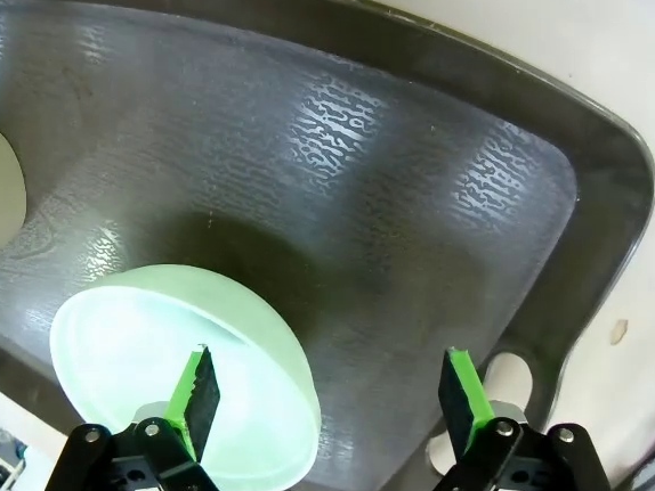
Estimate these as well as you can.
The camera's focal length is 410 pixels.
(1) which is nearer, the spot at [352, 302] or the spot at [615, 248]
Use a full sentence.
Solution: Between the spot at [352, 302] and the spot at [615, 248], the one more in the foreground is the spot at [615, 248].
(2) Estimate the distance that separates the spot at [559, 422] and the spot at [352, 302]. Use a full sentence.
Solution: Measured in 3D, the distance from the spot at [559, 422] to the spot at [352, 302] is 14.2 cm.
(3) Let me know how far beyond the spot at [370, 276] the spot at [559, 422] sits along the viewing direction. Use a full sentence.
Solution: Depth-wise, the spot at [559, 422] exceeds the spot at [370, 276] by 2.6 cm.
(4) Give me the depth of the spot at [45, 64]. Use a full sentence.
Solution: Looking through the camera, the spot at [45, 64] is about 14.4 cm away.
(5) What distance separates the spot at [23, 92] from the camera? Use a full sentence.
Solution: The spot at [23, 92] lies at roughly 15.1 cm from the camera.
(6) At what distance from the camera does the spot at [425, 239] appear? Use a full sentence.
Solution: The range from the camera to the spot at [425, 239] is 15.6 cm.
